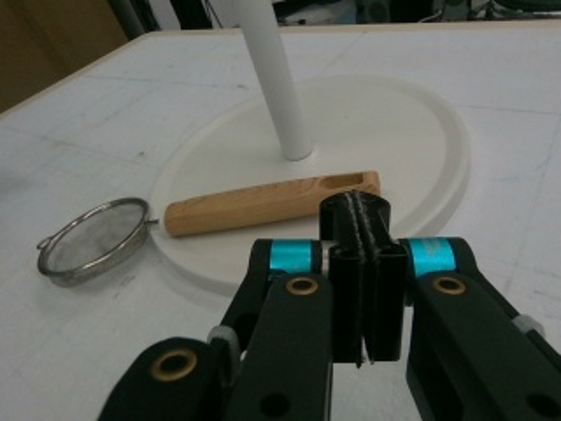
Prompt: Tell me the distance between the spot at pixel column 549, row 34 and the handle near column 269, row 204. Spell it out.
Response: Twenty-eight centimetres

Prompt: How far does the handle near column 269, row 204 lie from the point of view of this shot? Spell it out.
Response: Nineteen centimetres

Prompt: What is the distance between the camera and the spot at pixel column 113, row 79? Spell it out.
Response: Fifty-one centimetres

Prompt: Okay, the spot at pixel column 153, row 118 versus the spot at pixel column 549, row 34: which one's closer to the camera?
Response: The spot at pixel column 549, row 34

